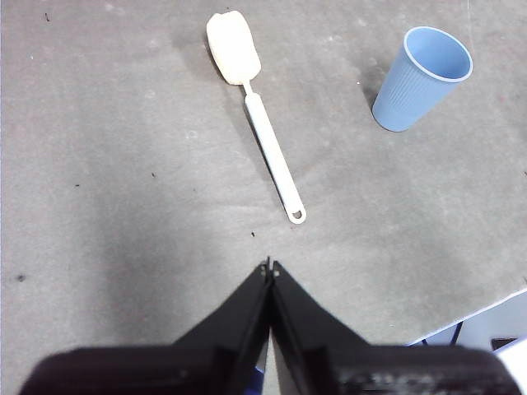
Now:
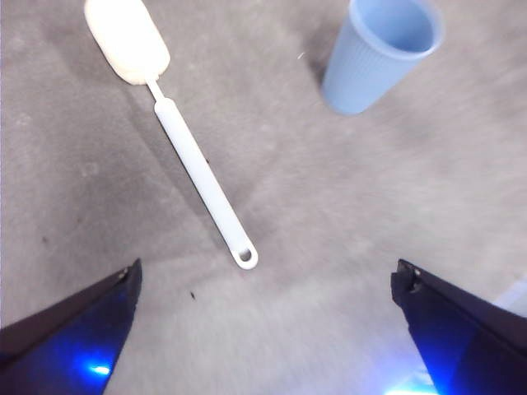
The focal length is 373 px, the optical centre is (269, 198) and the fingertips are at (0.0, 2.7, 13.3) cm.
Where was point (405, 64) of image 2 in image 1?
[442, 86]
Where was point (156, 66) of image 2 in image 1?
[250, 72]
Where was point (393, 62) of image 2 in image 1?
[432, 82]
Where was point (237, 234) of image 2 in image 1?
[293, 198]
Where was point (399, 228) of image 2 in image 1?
[423, 221]
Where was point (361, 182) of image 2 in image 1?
[396, 181]
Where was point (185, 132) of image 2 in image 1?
[265, 120]
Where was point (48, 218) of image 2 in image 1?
[158, 161]
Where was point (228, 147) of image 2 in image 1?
[293, 138]
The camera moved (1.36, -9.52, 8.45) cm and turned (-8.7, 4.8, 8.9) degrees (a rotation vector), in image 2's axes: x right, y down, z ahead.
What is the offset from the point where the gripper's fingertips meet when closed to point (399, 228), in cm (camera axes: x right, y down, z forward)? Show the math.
In image 1: (423, 221)
Lens distortion: small
Corrected for the turn = (423, 221) rotated by (8.7, -4.8, -8.9) degrees = (386, 143)
Disparity in y = 143 - 228 = -85 px
Pixels from centre = 143 - 198 = -55 px
Depth = (focal length * move down - pixels from centre * move ahead) / disparity = (373 * (-9.52) - (-55) * 8.45) / (-85) = (-3550.96 - (-464.75)) / (-85) = -3086.21 / (-85) = 36.3 cm
Right of the camera = (x - centre x) * depth / focal length = (399 - 269) * 36.3 / 373 = 12.7 cm
Down from the camera = (y - centre y) * depth / focal length = (228 - 198) * 36.3 / 373 = 2.9 cm
From the fingertips = (right, down, depth) - fingertips = (12.7, 2.9, 36.3) - (0.0, 2.7, 13.3) = (12.7, 0.2, 23.0) cm
Between the fingers? no
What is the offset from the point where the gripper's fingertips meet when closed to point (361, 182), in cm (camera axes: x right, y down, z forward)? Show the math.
In image 1: (396, 181)
Lens distortion: small
Corrected for the turn = (396, 181) rotated by (8.7, -4.8, -8.9) degrees = (356, 108)
Disparity in y = 108 - 182 = -74 px
Pixels from centre = 108 - 198 = -90 px
Depth = (focal length * move down - pixels from centre * move ahead) / disparity = (373 * (-9.52) - (-90) * 8.45) / (-74) = (-3550.96 - (-760.5)) / (-74) = -2790.46 / (-74) = 37.7 cm
Right of the camera = (x - centre x) * depth / focal length = (361 - 269) * 37.7 / 373 = 9.3 cm
Down from the camera = (y - centre y) * depth / focal length = (182 - 198) * 37.7 / 373 = -1.6 cm
From the fingertips = (right, down, depth) - fingertips = (9.3, -1.6, 37.7) - (0.0, 2.7, 13.3) = (9.3, -4.3, 24.4) cm
Between the fingers? no
